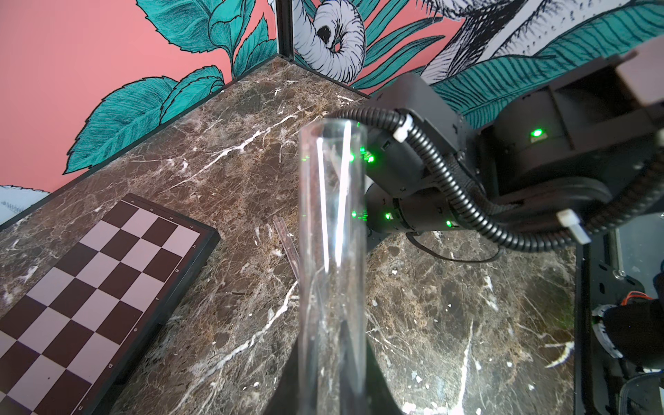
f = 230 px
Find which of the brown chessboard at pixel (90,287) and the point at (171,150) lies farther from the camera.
the point at (171,150)

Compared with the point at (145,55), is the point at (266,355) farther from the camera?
nope

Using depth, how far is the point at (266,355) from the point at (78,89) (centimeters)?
45.6 cm

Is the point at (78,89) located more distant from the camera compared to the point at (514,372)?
yep

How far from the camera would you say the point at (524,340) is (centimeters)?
29.7 cm

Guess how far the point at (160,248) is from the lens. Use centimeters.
29.4 cm

